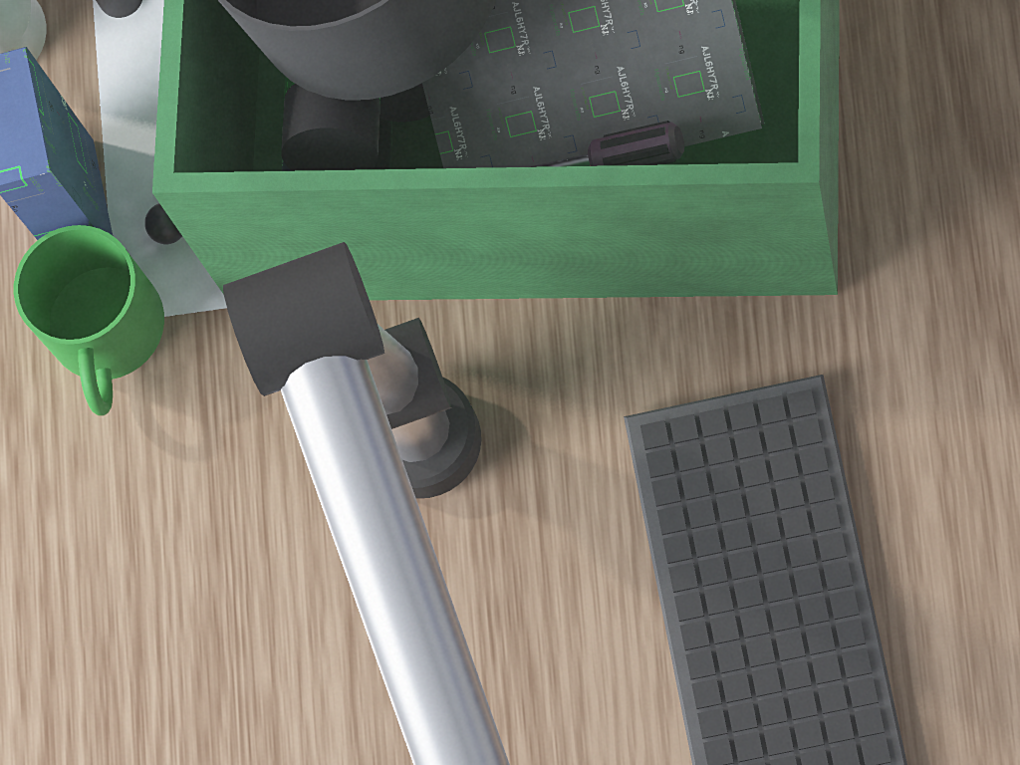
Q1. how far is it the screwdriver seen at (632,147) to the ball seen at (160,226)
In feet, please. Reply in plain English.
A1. Just about 1.1 ft.

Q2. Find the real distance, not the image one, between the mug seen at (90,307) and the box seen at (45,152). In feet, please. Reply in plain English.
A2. Estimated: 0.6 ft.

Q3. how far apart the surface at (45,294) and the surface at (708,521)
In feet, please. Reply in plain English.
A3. Looks like 1.5 ft.

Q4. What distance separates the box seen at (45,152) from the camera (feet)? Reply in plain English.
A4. It's 7.4 ft away.

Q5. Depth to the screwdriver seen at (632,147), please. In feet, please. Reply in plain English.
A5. It's about 7.4 ft away.

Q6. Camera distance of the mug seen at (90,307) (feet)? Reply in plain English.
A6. Estimated at 7.9 ft.

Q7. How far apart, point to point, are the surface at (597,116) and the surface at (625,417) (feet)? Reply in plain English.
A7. Best guess: 0.6 ft.

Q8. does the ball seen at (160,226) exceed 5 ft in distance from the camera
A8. Yes.

